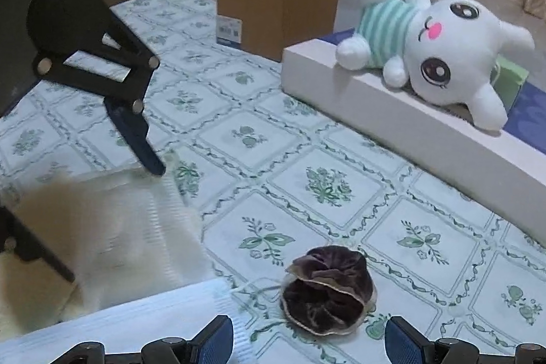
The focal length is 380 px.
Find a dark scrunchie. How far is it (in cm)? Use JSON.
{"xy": [330, 291], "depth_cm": 23.1}
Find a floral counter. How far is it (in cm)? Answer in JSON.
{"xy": [410, 238], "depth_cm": 30.2}
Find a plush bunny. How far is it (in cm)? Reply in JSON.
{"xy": [440, 48], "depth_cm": 29.8}
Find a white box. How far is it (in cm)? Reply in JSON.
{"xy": [435, 128], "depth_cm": 33.2}
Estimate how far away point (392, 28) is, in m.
0.33
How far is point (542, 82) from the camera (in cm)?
62.4
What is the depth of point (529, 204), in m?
0.30
